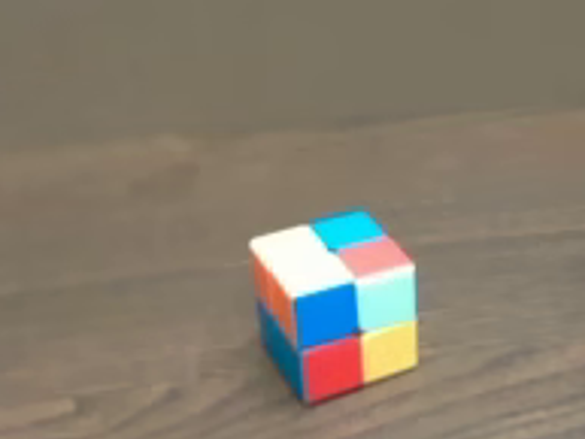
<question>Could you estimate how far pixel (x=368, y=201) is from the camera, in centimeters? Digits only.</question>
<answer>52.8</answer>
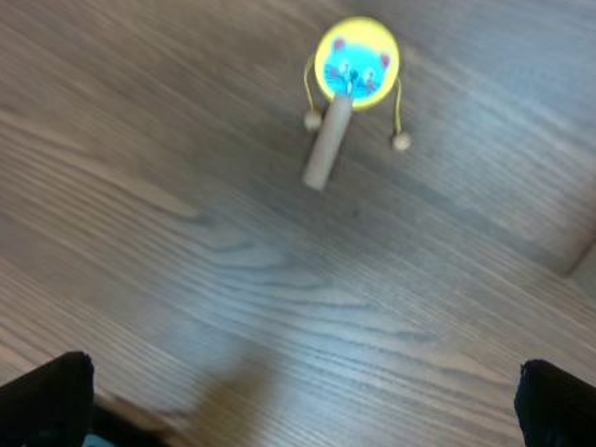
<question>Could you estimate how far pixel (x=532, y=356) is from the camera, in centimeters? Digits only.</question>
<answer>29.5</answer>
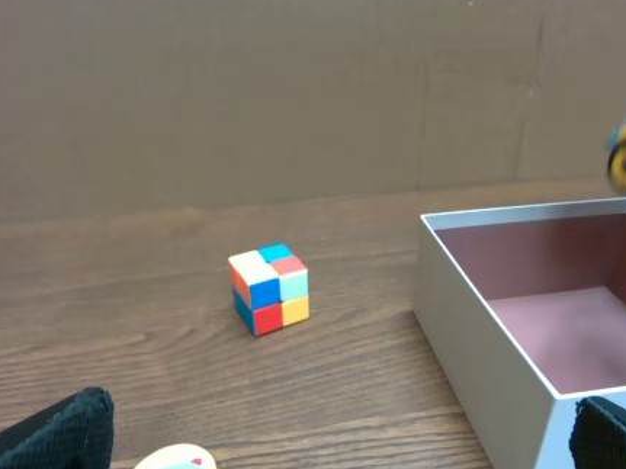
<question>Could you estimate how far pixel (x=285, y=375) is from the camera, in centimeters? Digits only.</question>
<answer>34.1</answer>
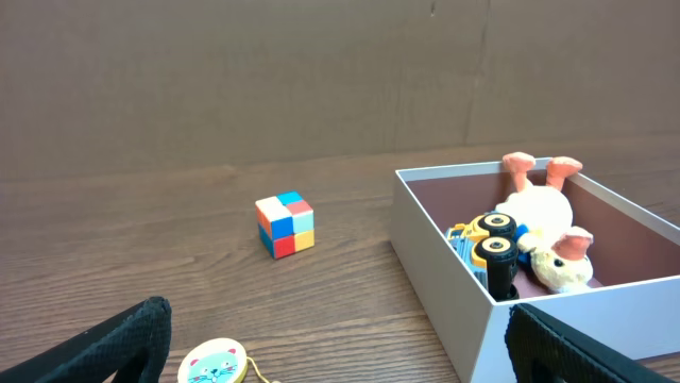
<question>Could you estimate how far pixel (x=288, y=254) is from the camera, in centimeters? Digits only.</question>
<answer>38.6</answer>
